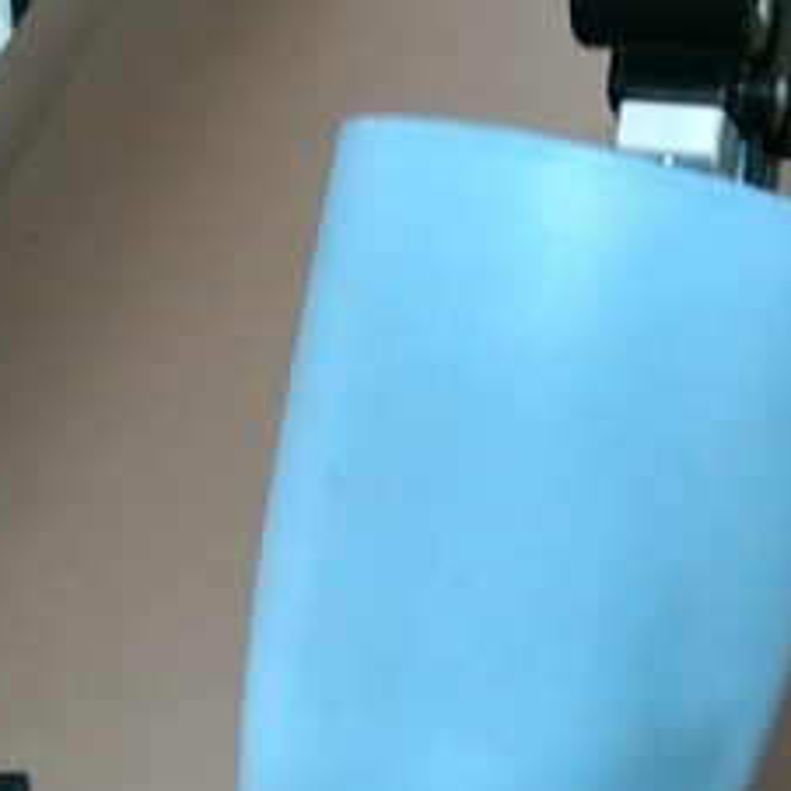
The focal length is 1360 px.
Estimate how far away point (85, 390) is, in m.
0.594
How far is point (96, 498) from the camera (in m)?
0.571
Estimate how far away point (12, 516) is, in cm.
56.8
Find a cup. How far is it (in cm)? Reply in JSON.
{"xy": [589, 376], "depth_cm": 20.6}
